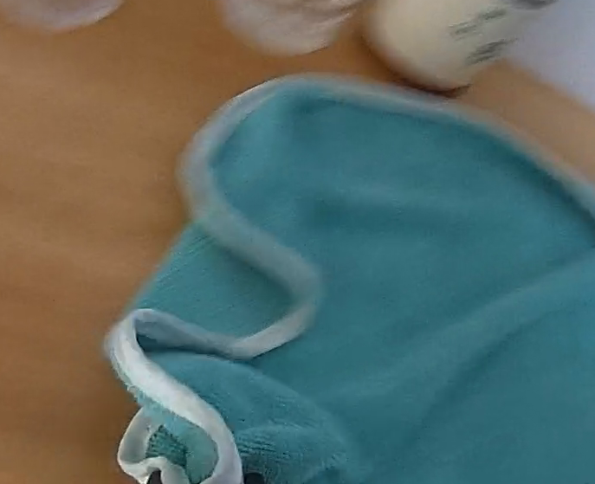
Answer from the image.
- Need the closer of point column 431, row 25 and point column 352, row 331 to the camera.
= point column 352, row 331
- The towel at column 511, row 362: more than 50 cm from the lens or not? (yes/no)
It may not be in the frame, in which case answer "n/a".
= No
